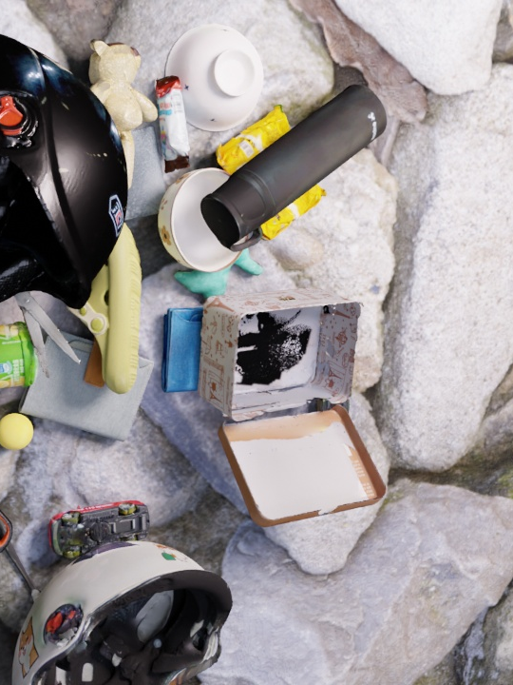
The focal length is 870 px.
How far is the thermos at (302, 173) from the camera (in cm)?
97.5
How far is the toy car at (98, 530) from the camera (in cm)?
101.9
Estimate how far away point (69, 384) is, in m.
0.97
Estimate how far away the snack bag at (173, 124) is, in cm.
96.1
